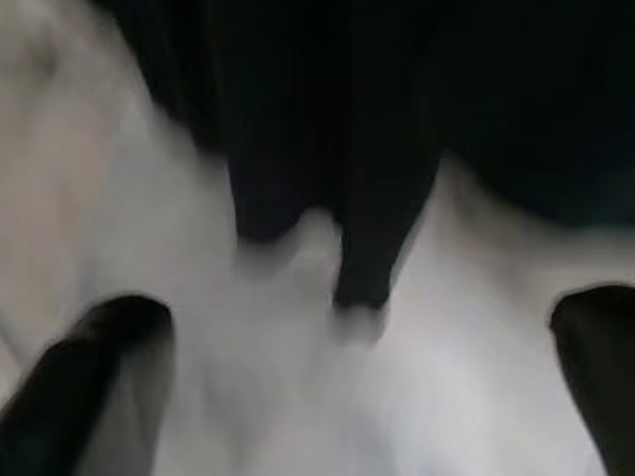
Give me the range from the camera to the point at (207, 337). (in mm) 682 mm
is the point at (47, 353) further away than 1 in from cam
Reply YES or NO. YES
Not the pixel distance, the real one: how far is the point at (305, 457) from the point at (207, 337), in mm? 161 mm
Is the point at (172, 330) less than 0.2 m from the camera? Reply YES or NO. YES
